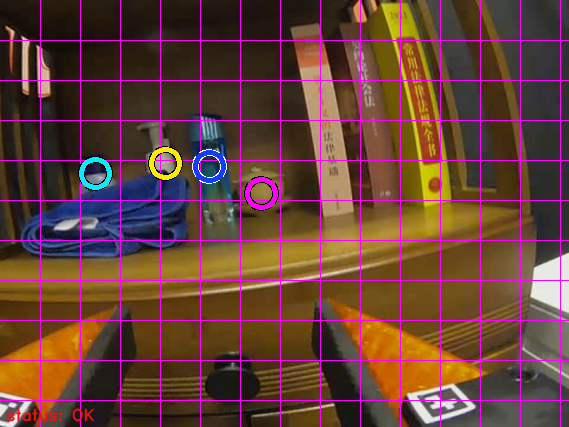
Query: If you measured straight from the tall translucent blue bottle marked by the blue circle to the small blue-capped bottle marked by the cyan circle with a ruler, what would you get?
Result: Roughly 19.6cm.
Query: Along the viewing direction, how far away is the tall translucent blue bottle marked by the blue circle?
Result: Roughly 60.3cm.
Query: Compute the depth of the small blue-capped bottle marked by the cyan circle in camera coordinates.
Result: Roughly 58.9cm.
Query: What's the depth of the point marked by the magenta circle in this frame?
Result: Roughly 59.0cm.
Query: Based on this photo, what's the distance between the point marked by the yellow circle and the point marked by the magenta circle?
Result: Roughly 17.3cm.
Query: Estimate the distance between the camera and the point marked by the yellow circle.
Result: Roughly 61.2cm.
